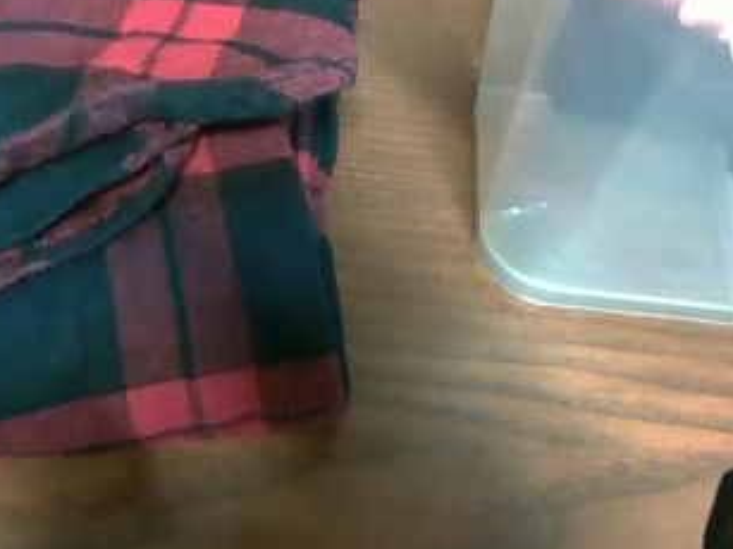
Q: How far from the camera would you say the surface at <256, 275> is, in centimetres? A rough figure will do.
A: Somewhere near 18 cm.
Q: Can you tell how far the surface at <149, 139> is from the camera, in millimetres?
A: Close to 179 mm.
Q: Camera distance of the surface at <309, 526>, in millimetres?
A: Somewhere near 180 mm.
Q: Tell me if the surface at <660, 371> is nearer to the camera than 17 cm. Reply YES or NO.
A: NO
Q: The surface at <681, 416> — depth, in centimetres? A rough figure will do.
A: Roughly 20 cm from the viewpoint.
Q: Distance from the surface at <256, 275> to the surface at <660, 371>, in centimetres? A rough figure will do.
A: ~11 cm
